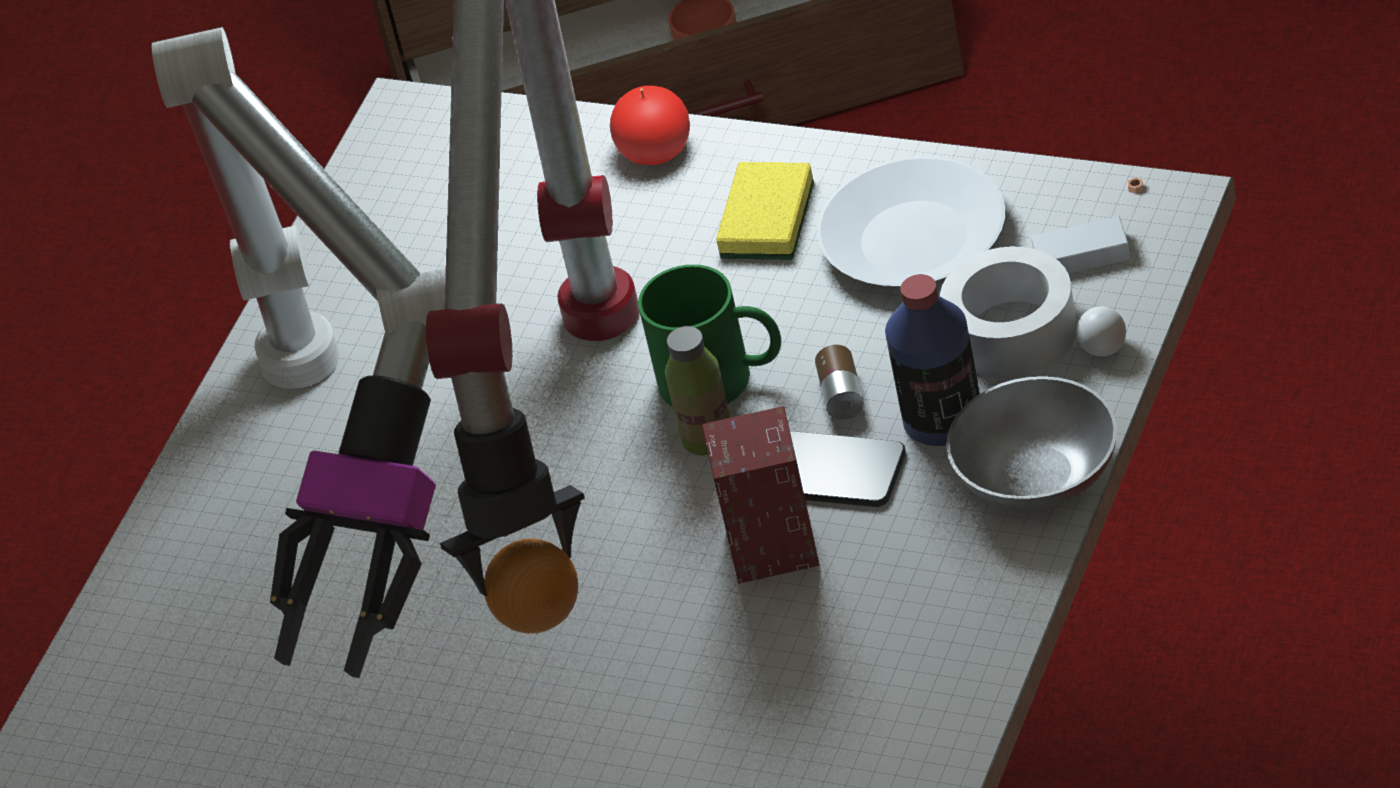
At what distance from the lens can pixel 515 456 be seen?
3980 mm

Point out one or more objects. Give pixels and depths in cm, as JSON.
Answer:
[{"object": "box", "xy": [760, 494], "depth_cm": 424.8}, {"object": "mug", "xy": [707, 313], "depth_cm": 449.5}]

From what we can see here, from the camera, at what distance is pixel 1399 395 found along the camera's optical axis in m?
5.288

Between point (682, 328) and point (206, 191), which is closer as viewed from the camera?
point (682, 328)

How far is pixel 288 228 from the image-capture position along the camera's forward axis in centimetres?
451.0

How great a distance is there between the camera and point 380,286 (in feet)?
13.815

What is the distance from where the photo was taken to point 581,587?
14.252 ft

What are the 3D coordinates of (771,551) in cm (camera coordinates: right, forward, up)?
(5.9, 429.5, -13.1)

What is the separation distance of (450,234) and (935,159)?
74.4cm

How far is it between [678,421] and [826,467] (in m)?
0.136

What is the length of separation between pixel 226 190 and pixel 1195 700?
120.6 centimetres

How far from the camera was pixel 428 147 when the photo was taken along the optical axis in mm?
4784

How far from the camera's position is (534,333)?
15.022 feet

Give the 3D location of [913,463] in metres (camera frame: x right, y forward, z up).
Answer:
(0.181, 4.383, -0.059)

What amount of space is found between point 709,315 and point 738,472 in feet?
0.981

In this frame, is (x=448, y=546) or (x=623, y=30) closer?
(x=448, y=546)

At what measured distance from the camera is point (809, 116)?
5729 mm

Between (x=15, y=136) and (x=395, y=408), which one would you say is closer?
(x=395, y=408)
